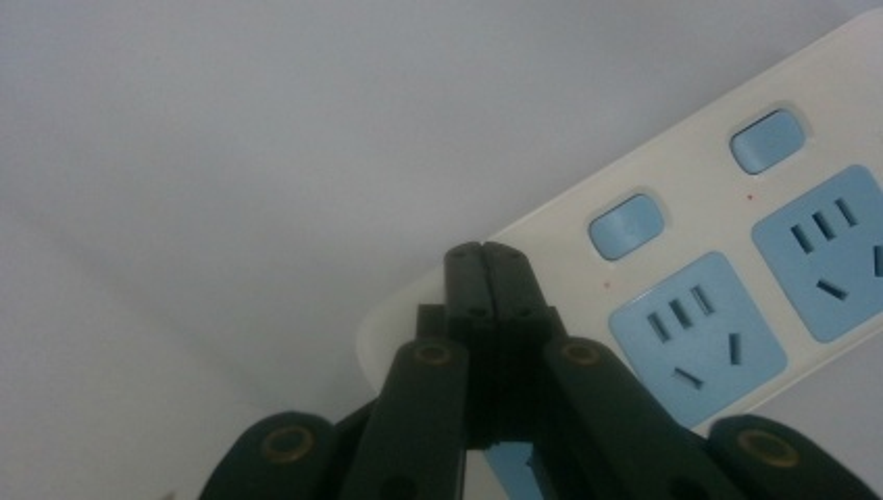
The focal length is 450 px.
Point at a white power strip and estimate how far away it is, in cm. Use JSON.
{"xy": [729, 259], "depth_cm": 11.2}
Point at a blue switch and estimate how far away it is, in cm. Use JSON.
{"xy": [625, 226], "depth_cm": 11.3}
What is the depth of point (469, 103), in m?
0.14
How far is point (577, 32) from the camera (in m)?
0.14
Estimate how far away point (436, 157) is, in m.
0.14
